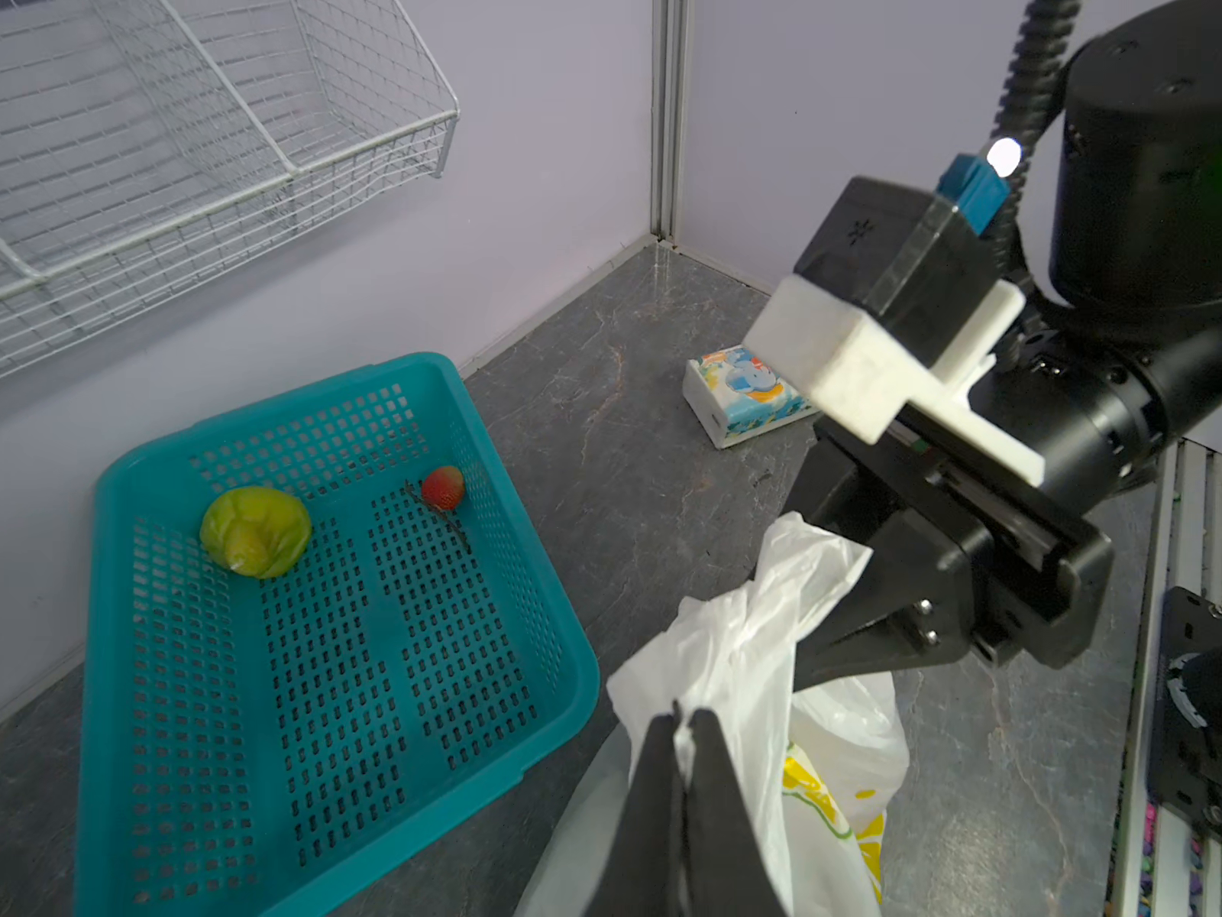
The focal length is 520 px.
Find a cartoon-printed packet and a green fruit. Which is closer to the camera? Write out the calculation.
Cartoon-printed packet: at (741, 388), depth ≈ 53.6 cm
Green fruit: at (256, 529), depth ≈ 40.8 cm
Depths: 40.8 < 53.6
Closer to the camera: green fruit
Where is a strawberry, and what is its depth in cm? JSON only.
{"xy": [443, 487], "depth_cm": 48.0}
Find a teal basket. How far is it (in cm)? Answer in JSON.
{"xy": [130, 491], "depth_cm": 38.8}
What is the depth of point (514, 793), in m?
0.373
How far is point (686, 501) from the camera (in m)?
0.525
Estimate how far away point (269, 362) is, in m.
0.460
